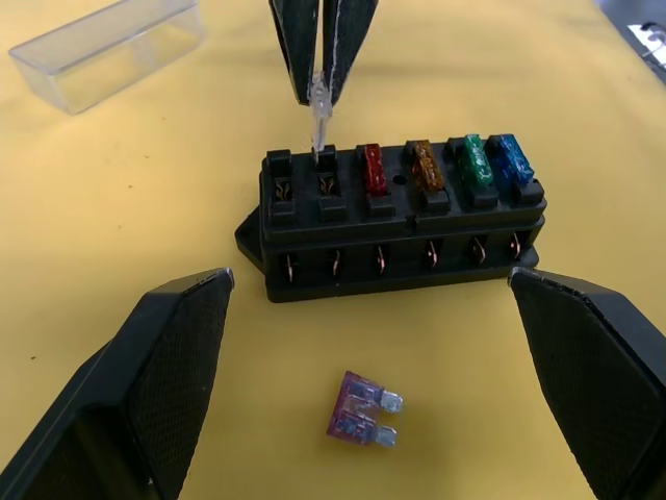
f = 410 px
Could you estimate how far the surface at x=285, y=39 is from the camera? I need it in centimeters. 10
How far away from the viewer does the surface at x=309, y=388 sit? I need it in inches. 5
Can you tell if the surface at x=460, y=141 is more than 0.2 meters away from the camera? no
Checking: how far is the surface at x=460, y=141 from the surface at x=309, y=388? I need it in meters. 0.10
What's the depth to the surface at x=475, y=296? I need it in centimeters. 14
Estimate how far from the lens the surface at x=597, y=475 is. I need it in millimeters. 69
